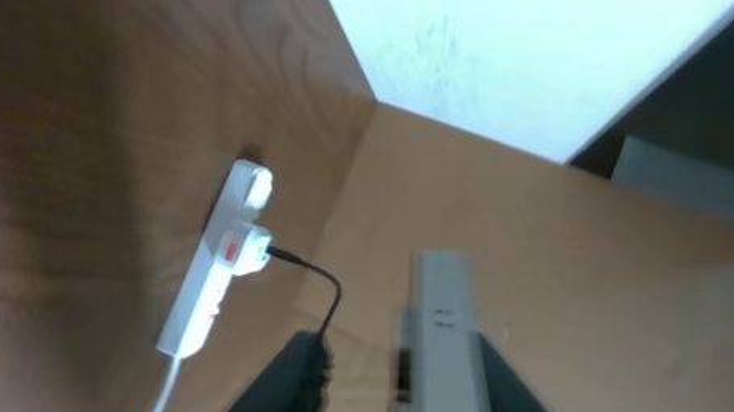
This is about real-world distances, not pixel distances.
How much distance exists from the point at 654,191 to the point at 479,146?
309 millimetres

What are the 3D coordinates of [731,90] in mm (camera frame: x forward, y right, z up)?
(613, 452, 143)

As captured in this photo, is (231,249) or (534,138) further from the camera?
(534,138)

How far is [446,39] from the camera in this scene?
0.57 m

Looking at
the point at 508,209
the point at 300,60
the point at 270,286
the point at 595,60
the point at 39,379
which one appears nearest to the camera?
the point at 39,379

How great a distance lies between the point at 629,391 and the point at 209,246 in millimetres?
688

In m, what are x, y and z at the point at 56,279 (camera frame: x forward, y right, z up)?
(0.359, -0.207, -0.049)

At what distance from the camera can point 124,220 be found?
40.2cm

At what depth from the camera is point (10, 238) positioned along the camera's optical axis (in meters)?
0.31

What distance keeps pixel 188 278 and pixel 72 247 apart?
173 millimetres

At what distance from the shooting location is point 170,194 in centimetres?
44.9

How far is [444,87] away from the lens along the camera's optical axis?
737 millimetres

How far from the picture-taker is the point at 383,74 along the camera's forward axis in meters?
0.79

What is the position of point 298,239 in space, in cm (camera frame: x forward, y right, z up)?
(84.1, -10.7, -5.2)

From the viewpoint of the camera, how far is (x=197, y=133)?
452mm

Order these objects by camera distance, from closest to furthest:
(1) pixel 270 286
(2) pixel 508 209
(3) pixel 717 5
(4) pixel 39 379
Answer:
(3) pixel 717 5, (4) pixel 39 379, (1) pixel 270 286, (2) pixel 508 209

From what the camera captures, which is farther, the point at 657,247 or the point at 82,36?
the point at 657,247

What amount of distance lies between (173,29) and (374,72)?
1.535ft

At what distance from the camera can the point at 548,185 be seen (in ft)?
2.89

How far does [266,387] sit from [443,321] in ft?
0.10

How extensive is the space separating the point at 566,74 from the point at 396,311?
0.52 metres

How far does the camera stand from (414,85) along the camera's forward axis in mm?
787

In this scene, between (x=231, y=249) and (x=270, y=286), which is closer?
(x=231, y=249)
